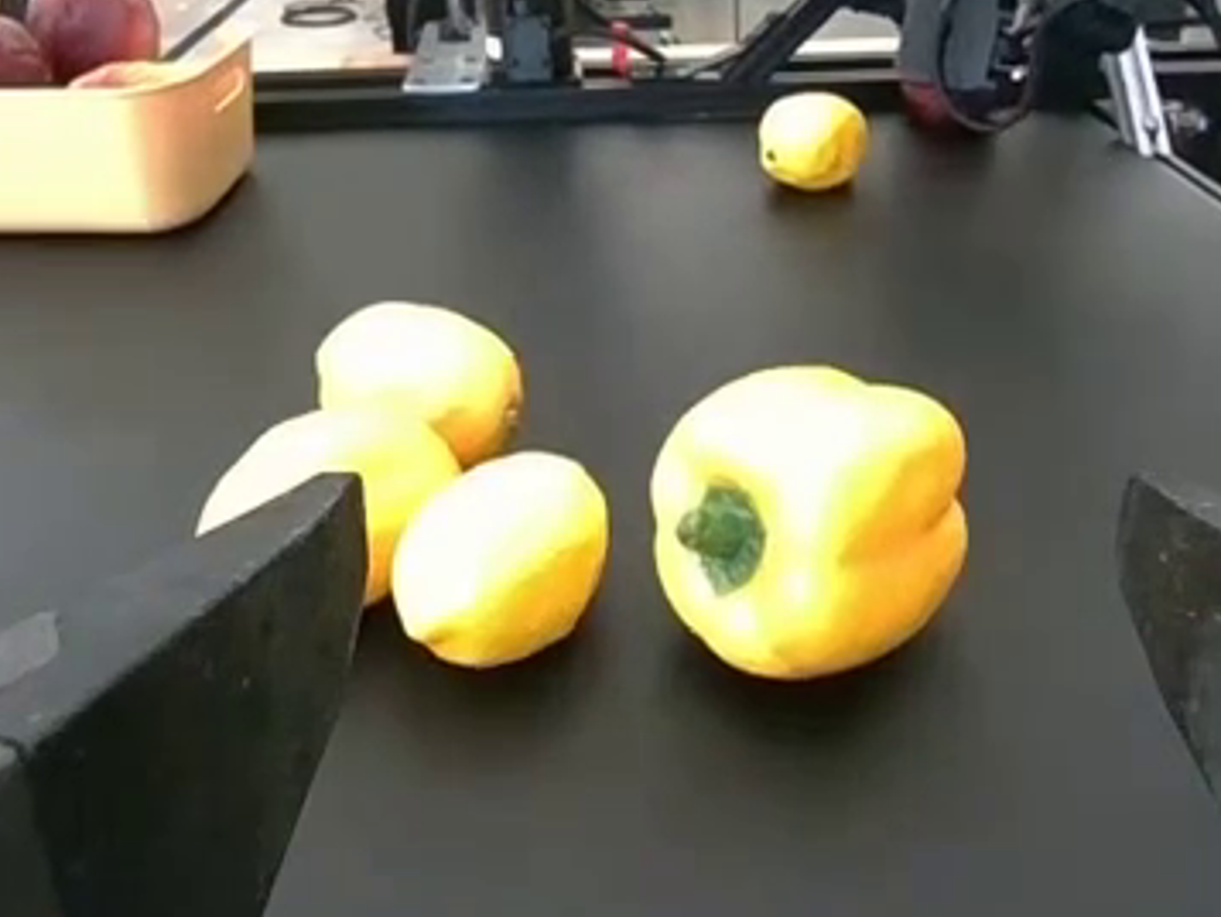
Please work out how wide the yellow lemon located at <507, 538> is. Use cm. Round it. about 6 cm
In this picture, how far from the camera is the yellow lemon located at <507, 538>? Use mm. about 288 mm
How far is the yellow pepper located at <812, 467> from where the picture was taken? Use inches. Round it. about 11 in
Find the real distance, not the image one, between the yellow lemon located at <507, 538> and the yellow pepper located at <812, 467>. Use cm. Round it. about 8 cm
